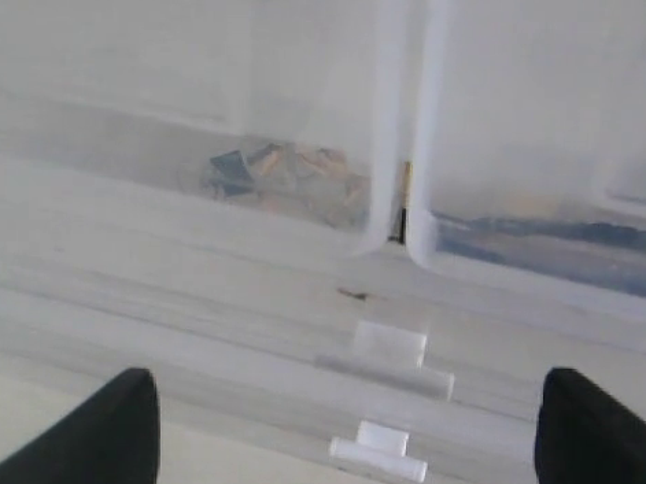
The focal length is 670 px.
the spot at [419, 333] z distance from camera (inches)	5.9
measured distance the spot at [210, 414] to the spot at [294, 413] (inches)	1.4
camera range to the spot at [476, 71] (inches)	3.3
camera proximity the spot at [294, 413] vs the spot at [579, 136]	spot at [579, 136]
depth of the spot at [528, 391] (inches)	6.5
range the spot at [602, 50] to the spot at [476, 71] (inches)	0.6
distance between the spot at [579, 136] and the spot at [528, 391] (inches)	3.7
